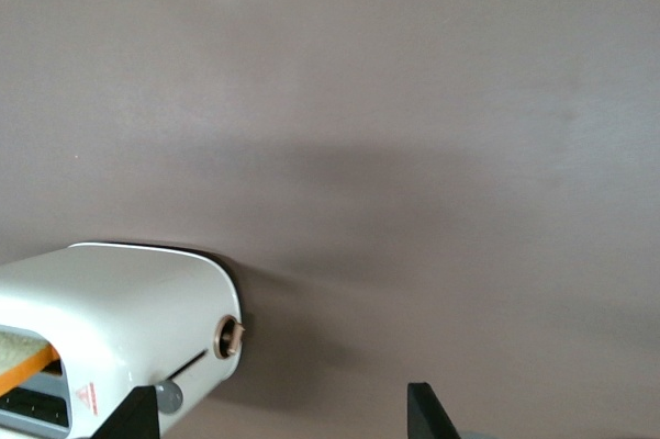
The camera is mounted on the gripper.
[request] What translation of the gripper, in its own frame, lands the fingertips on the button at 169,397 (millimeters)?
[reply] 88 left; 72 down; 120 forward
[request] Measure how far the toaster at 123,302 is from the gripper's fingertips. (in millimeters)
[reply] 194
